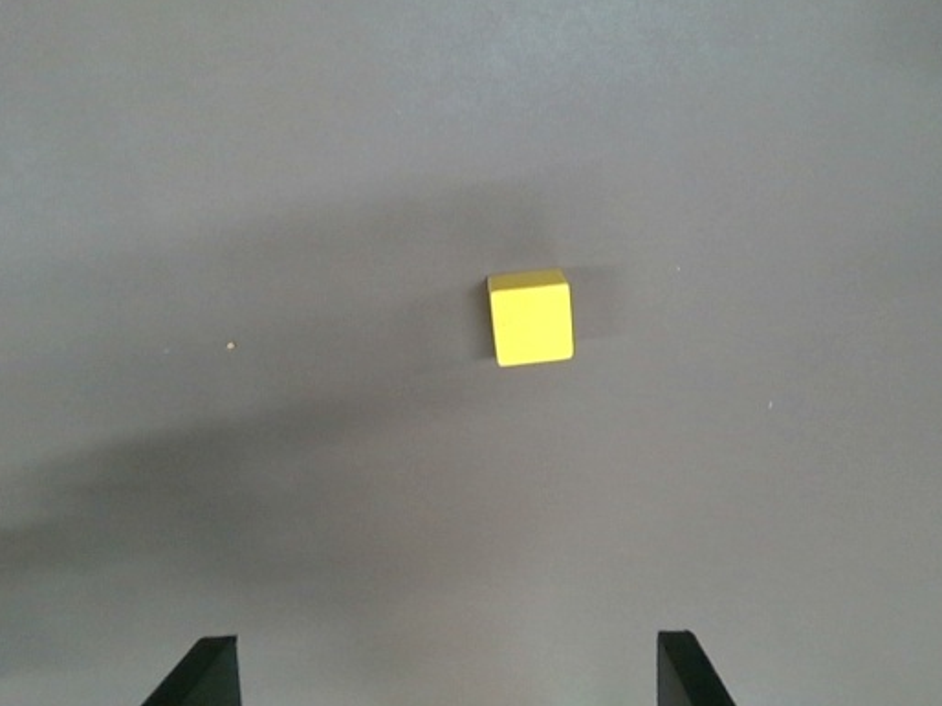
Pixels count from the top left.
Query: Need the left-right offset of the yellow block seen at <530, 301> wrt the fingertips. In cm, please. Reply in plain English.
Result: To line the gripper up with the yellow block seen at <530, 301>, it needs to move 3.5 cm right.
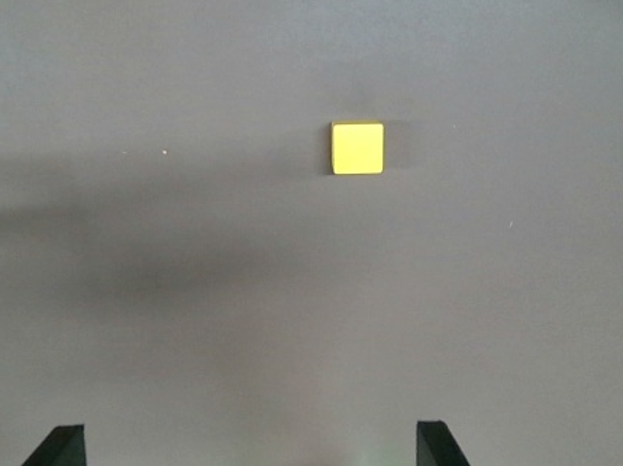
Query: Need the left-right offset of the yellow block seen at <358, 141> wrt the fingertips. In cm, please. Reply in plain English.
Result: To line the gripper up with the yellow block seen at <358, 141>, it needs to move 8.4 cm right.
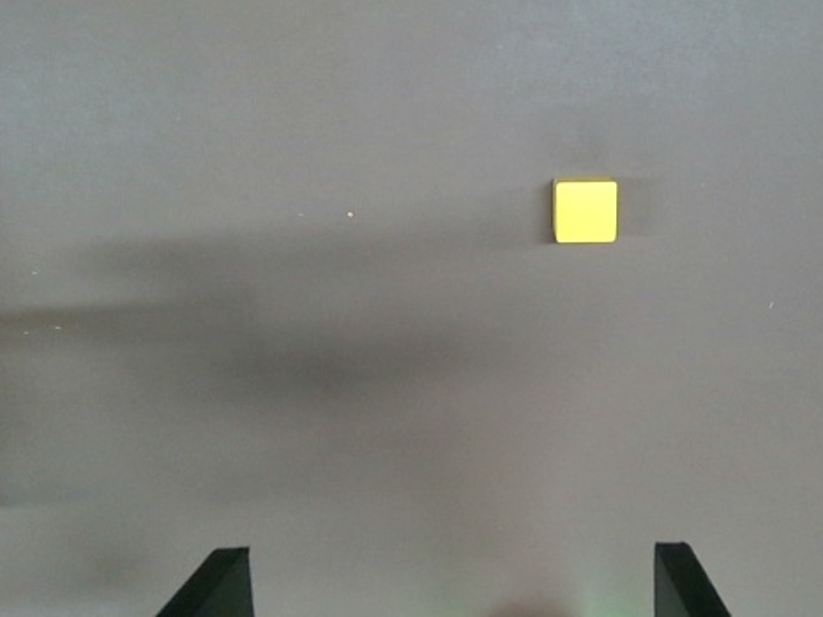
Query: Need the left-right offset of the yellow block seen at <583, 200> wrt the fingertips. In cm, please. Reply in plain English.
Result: To line the gripper up with the yellow block seen at <583, 200>, it needs to move 8.4 cm right.
